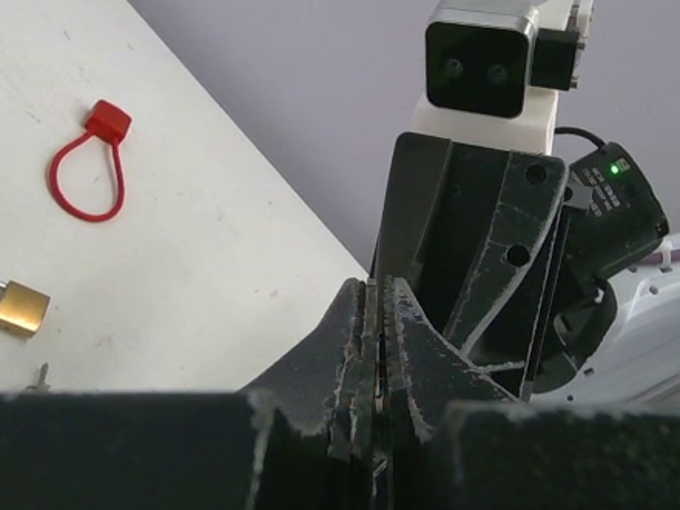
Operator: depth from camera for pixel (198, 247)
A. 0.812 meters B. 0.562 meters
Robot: B
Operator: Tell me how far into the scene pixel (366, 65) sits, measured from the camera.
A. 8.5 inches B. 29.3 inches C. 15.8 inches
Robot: B
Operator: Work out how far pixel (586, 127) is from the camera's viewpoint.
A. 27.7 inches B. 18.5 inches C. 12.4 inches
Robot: A
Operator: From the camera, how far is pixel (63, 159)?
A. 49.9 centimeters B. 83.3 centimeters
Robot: A
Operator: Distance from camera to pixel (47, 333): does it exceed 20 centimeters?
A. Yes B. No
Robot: A
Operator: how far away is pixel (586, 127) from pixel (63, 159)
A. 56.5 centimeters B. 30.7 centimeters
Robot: A
